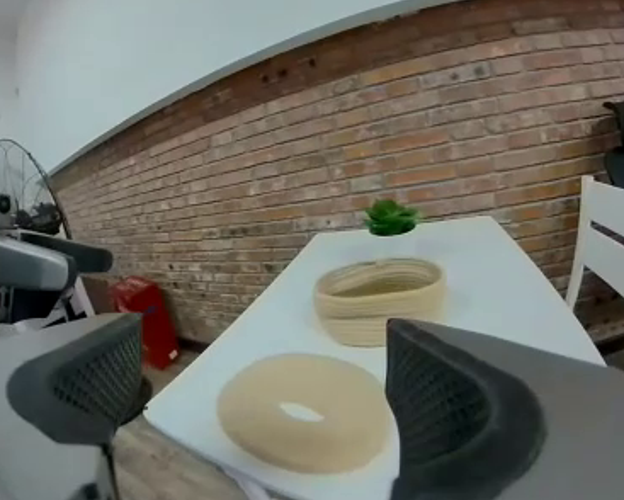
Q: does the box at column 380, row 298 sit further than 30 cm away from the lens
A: yes
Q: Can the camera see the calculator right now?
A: no
